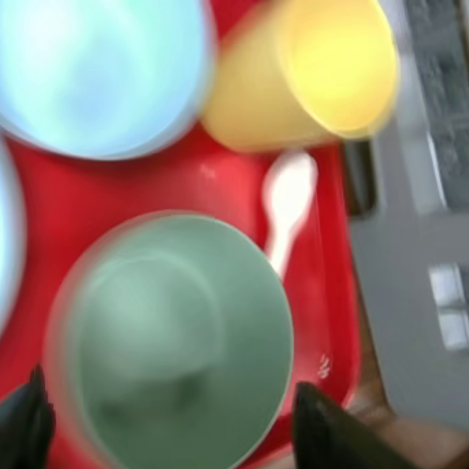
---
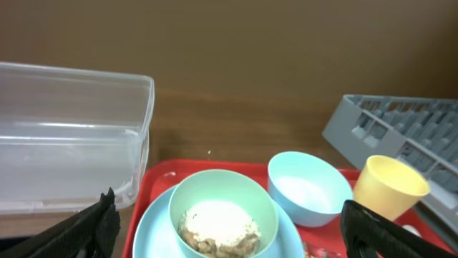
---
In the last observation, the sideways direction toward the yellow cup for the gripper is right.
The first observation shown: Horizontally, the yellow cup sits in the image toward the right.
